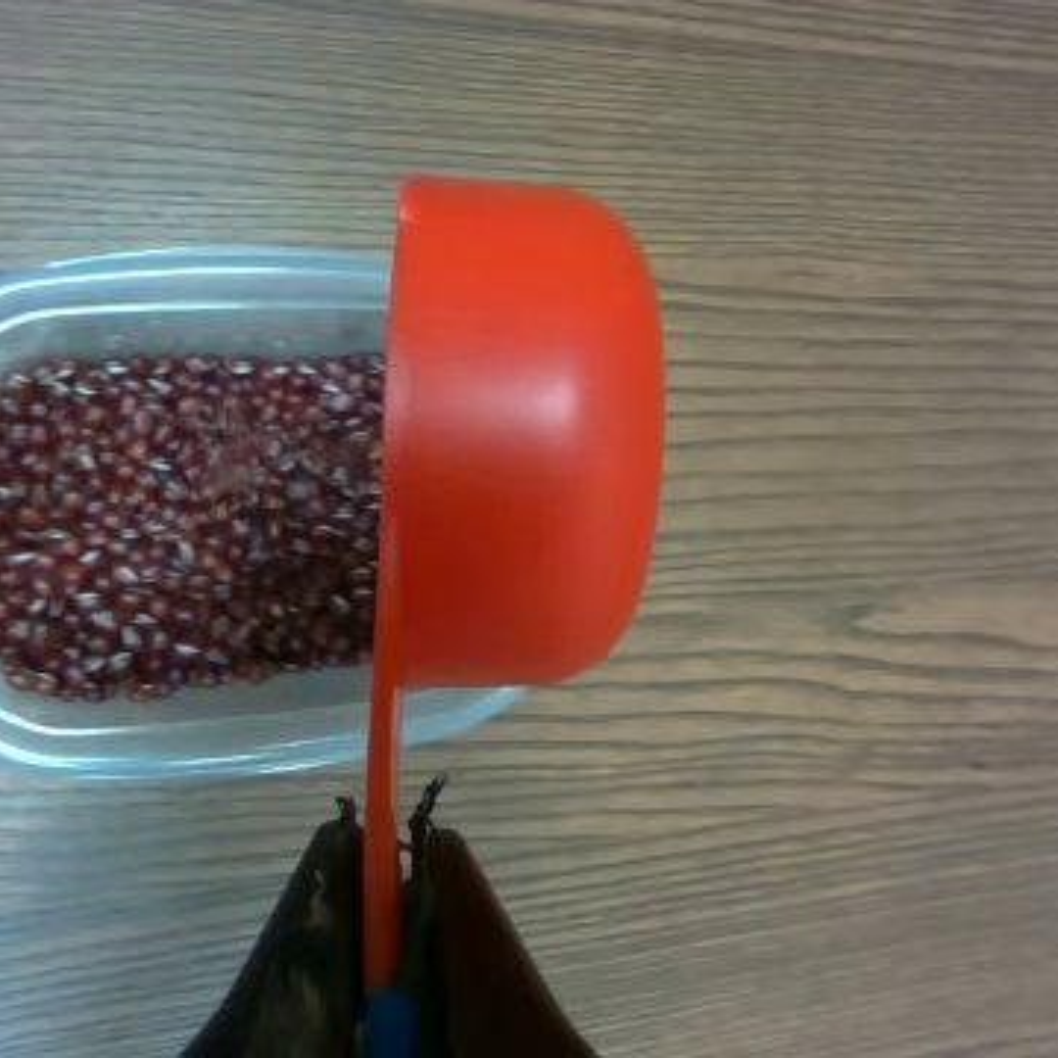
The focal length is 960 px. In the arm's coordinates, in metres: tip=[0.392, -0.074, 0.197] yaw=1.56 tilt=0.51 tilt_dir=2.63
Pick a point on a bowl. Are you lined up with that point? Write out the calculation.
Bowl: pixel (227, 298)
Going straight down, the gripper lands at: (254, 656)
Error right in the image: about -0.010 m
Error up in the image: about 0.090 m
Image right, in the arm's axes = (cos(yaw), sin(yaw)) = (cos(1.56), sin(1.56)) = (0.011, 1.000)
Image up, in the arm's axes = (-sin(yaw), cos(yaw)) = (-1.000, 0.011)
Move = error right * image right + error up * image up = -0.010 * (0.011, 1.000) + 0.090 * (-1.000, 0.011) = (-0.090, -0.009) m
Target = tip + move = (0.392, -0.074) + (-0.090, -0.009) = (0.302, -0.083) m
Length of the move = sqrt((-0.090)^2 + (-0.009)^2) = 0.090 m
Lined up (within 0.02 m)? 0.090 >= 0.02, so no
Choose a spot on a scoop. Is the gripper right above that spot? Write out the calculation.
Scoop: pixel (521, 430)
Going straight down, the gripper lands at: (254, 656)
Error right in the image: about 0.010 m
Error up in the image: about 0.044 m
Image right, in the arm's axes = (cos(yaw), sin(yaw)) = (cos(1.56), sin(1.56)) = (0.011, 1.000)
Image up, in the arm's axes = (-sin(yaw), cos(yaw)) = (-1.000, 0.011)
Move = error right * image right + error up * image up = 0.010 * (0.011, 1.000) + 0.044 * (-1.000, 0.011) = (-0.044, 0.010) m
Target = tip + move = (0.392, -0.074) + (-0.044, 0.010) = (0.348, -0.064) m
Length of the move = sqrt((-0.044)^2 + 0.010^2) = 0.045 m
Lined up (within 0.02 m)? 0.045 >= 0.02, so no
